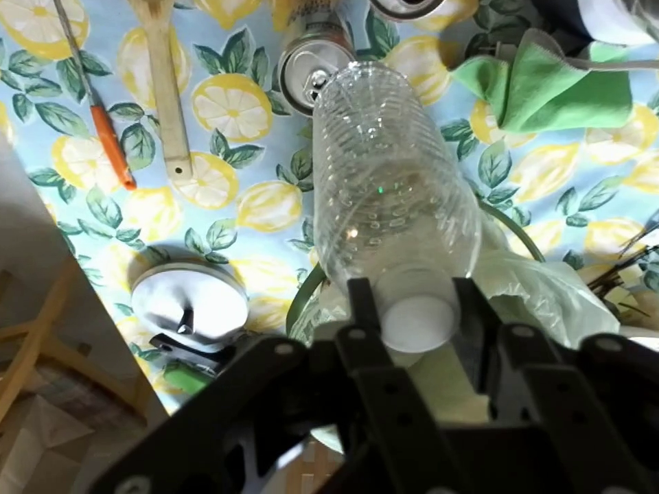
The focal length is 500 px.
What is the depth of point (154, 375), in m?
0.83
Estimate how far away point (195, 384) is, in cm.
80.1
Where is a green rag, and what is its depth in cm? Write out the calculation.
Location: (544, 95)
Endpoints: (465, 85), (627, 75)
Apparent size = sqrt((627 - 465)^2 + (85 - 75)^2) = 162 px
Actual size: about 15.2 cm
Depth = focal length * actual size / apparent size = 500 * 15.2 / 162 = 46.9 cm
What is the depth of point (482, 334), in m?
0.14
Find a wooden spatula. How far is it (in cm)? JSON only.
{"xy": [178, 141], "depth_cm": 53.1}
